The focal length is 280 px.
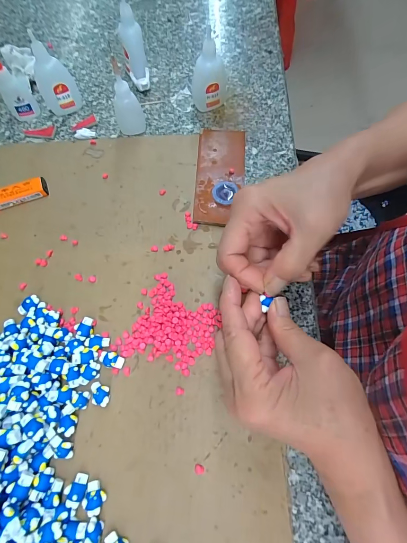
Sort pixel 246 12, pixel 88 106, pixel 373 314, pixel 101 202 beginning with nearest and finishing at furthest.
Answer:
pixel 373 314, pixel 101 202, pixel 88 106, pixel 246 12

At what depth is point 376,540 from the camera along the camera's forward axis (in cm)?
16.1

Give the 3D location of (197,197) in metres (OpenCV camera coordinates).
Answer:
(-0.007, -0.085, 0.325)

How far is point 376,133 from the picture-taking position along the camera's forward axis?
227 mm

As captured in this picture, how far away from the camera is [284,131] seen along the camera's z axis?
1.227ft

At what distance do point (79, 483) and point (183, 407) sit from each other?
99mm

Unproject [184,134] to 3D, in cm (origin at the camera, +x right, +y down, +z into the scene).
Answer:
(-2.6, -18.4, 37.7)

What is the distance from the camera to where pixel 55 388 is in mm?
250

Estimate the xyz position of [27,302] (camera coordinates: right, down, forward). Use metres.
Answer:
(-0.174, 0.030, 0.278)

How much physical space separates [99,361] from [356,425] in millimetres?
210

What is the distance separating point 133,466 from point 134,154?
0.337 meters

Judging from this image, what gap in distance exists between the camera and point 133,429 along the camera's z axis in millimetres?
248

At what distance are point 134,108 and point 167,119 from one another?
57 millimetres

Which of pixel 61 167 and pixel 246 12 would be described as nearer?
pixel 61 167

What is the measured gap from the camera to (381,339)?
0.215 m

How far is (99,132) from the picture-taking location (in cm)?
37.6

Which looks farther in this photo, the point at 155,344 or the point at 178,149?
the point at 178,149

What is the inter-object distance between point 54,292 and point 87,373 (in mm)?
93

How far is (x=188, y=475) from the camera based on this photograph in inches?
9.20

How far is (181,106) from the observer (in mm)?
393

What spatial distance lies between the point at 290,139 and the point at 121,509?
16.93 inches

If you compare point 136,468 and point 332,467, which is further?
point 136,468

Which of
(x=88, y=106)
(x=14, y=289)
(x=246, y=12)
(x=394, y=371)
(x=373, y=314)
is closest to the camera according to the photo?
(x=394, y=371)
